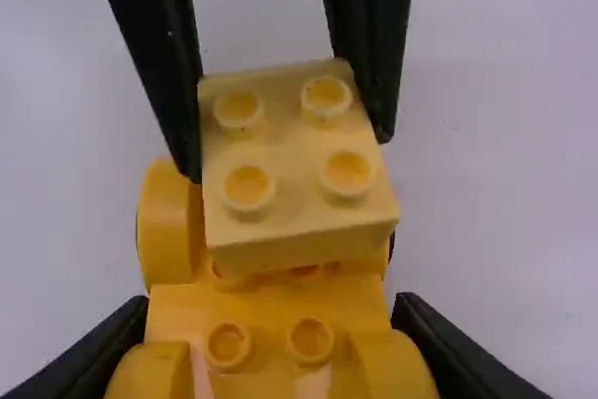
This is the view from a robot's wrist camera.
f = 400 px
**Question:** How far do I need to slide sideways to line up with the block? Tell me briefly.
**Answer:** Taken left-right from the claw, the block is located 0.3 cm right.

